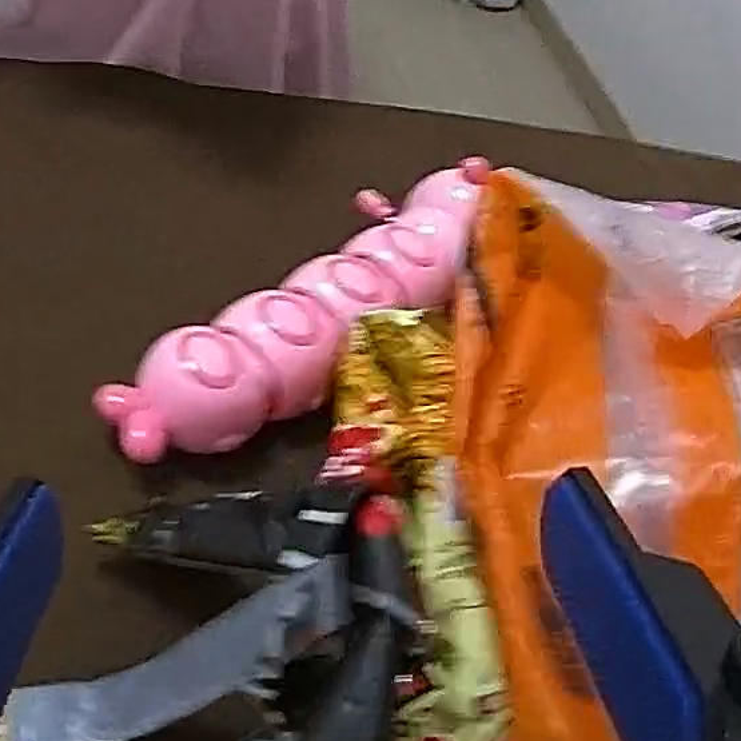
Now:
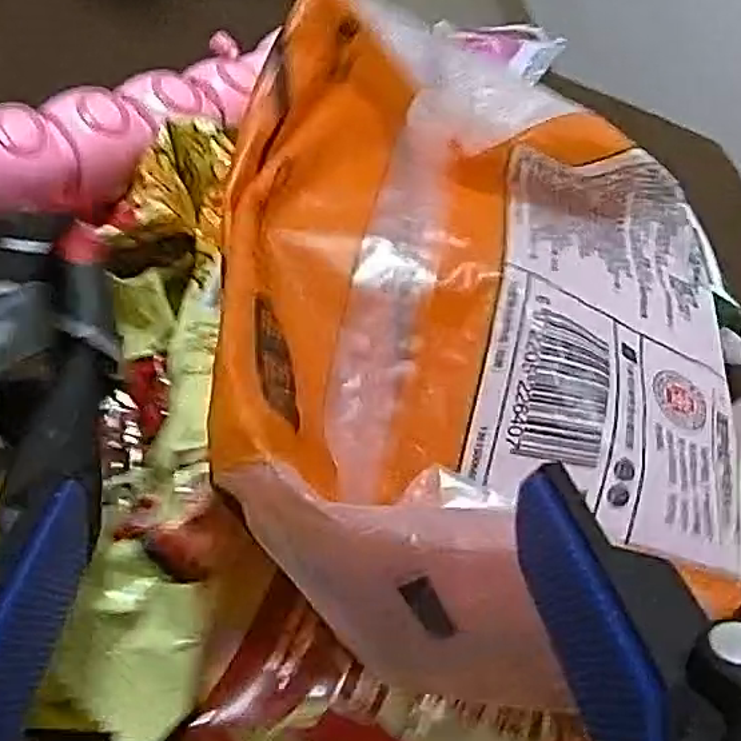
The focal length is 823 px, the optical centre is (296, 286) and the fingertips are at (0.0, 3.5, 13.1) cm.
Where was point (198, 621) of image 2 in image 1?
out of view
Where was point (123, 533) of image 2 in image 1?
out of view
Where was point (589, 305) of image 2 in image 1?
out of view
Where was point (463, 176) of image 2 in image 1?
[676, 357]
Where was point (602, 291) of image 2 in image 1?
out of view
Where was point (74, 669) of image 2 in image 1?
out of view
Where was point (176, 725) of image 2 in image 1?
out of view
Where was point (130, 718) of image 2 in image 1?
out of view
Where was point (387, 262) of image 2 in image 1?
[636, 482]
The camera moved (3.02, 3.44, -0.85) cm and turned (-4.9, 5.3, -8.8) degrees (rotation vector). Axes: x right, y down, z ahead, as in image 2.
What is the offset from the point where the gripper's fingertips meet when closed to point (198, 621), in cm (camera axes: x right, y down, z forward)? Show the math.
Match in image 1: out of view, so can't triangulate
Depth ≈ 13.5 cm
Right of the camera ≈ -1.7 cm
Down from the camera ≈ 5.9 cm
From the fingertips = (right, down, depth) − fingertips = (-1.7, 5.9, 13.5) − (0.0, 3.5, 13.1) = (-1.7, 2.4, 0.4) cm
Would closing now pinch that exact spot? no
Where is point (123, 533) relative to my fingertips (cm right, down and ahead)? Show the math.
Match in image 1: out of view, so can't triangulate
Depth ≈ 13.6 cm
Right of the camera ≈ -3.0 cm
Down from the camera ≈ 4.3 cm
From the fingertips = (right, down, depth) − fingertips = (-3.0, 4.3, 13.6) − (0.0, 3.5, 13.1) = (-3.0, 0.8, 0.5) cm
Would closing now pinch that exact spot? maybe
